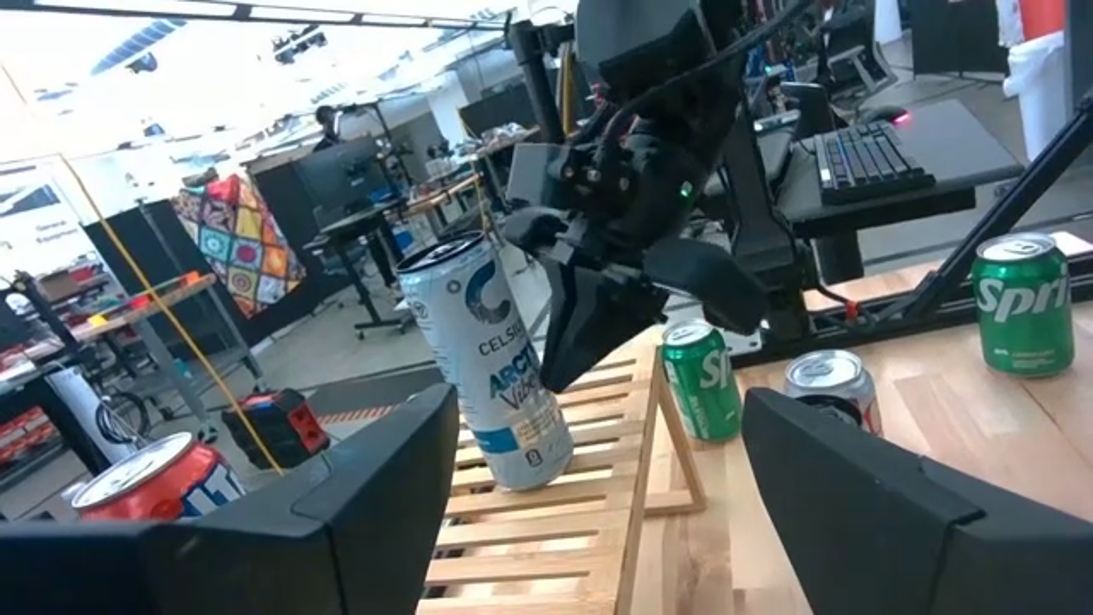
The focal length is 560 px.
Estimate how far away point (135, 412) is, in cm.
357.2
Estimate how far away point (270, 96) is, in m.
5.031
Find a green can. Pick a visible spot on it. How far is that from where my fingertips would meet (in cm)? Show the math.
Where the fingertips would meet: pixel (602, 409), depth: about 11.0 cm
Green can: pixel (1018, 272), depth: about 46.7 cm
Ahead = object depth - fingertip depth = 46.7 - 11.0 = 35.7 cm
Right of the fingertips: about 38.9 cm
Down from the fingertips: about -5.3 cm
Total distance = sqrt(ahead^2 + right^2 + down^2) = sqrt(35.7^2 + 38.9^2 + (-5.3)^2) = 53.1 cm
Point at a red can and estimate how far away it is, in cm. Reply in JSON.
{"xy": [173, 480], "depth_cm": 26.4}
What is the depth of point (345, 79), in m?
5.196
